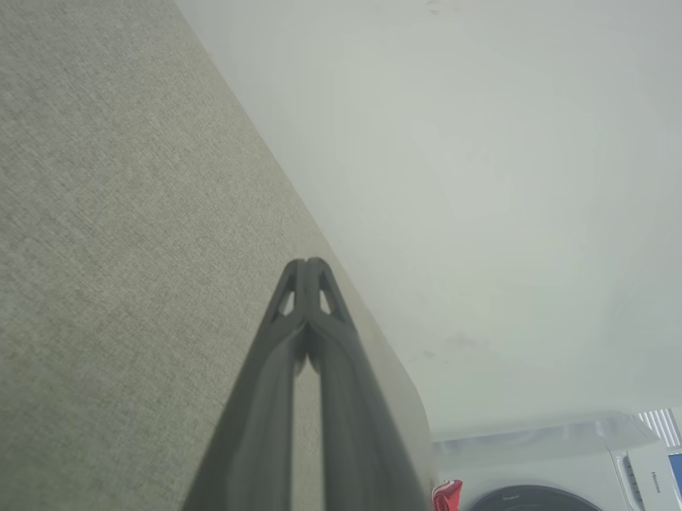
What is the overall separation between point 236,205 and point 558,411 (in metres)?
1.199

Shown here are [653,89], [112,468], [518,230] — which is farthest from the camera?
[518,230]

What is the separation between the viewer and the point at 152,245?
192mm

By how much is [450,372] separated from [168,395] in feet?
3.018

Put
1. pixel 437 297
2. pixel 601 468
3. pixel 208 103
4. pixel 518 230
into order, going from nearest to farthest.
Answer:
pixel 208 103 → pixel 518 230 → pixel 437 297 → pixel 601 468

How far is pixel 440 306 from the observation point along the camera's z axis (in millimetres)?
824

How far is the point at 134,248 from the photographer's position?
7.14 inches

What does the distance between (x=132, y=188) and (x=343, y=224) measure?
0.515 m

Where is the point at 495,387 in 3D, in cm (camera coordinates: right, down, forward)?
(43.2, 37.1, 101.3)

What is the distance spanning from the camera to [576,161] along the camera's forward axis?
0.604 metres

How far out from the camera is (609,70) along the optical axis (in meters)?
0.514

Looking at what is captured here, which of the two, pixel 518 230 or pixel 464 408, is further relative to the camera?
pixel 464 408

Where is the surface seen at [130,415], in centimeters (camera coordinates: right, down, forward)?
(-9.7, 7.4, 15.5)

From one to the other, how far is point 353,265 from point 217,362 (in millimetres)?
553

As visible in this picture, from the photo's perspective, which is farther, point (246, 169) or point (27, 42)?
point (246, 169)

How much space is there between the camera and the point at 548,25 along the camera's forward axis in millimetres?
480

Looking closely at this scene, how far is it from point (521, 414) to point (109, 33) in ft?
4.228

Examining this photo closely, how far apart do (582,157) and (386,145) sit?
332mm

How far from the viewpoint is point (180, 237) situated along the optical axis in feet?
0.704

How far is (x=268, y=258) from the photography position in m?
0.303

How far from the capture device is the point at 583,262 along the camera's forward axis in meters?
0.739

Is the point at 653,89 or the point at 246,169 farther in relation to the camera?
the point at 653,89

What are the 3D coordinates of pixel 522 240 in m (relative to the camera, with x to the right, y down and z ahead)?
(0.358, -0.030, 0.710)
